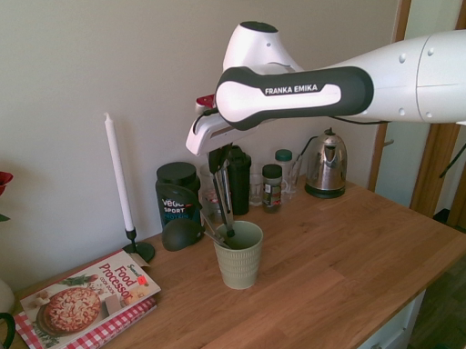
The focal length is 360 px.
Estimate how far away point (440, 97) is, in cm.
41.9
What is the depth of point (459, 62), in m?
0.40
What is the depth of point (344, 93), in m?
0.46
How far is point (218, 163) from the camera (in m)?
0.83
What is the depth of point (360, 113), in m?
0.48
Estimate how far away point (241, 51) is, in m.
0.63
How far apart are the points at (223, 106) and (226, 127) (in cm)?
17.0
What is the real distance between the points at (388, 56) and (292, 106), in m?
0.14
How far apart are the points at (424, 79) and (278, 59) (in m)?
0.26
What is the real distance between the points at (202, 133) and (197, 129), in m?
0.01
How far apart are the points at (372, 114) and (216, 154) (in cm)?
40.2
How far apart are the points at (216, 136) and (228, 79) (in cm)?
18.8
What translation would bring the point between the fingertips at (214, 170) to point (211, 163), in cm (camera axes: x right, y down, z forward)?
-0.5, -1.5, -2.5
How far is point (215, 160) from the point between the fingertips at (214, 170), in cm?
4.7
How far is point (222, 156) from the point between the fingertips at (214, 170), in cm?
5.2
